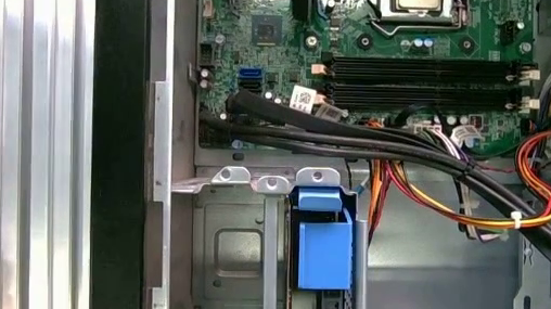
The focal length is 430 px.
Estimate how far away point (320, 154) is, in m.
0.244
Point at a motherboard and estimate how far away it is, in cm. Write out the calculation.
Location: (367, 8)
Opposite edges: (200, 23), (533, 23)
Span in the image = 533 - 200 = 333 px
Physical span: about 24.7 cm
Depth = focal length * physical span / span in the image = 430 * 24.7 / 333 = 31.9 cm
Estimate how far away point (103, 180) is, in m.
0.151
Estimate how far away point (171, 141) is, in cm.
16.3
